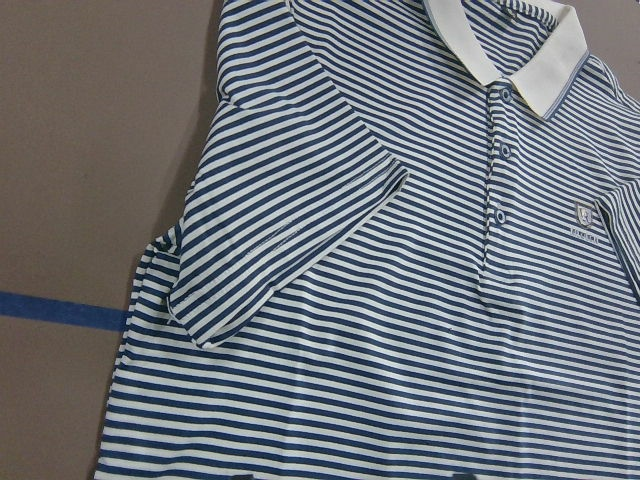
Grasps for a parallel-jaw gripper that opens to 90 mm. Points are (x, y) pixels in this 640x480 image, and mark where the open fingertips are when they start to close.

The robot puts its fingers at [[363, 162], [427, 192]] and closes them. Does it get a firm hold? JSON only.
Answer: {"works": true}

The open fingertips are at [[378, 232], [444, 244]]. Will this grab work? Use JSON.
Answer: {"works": false, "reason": "misses"}

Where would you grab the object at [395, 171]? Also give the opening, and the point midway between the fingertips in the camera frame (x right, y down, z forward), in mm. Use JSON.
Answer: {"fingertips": [[375, 168], [417, 188]], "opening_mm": 32, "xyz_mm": [48, -40, 292]}

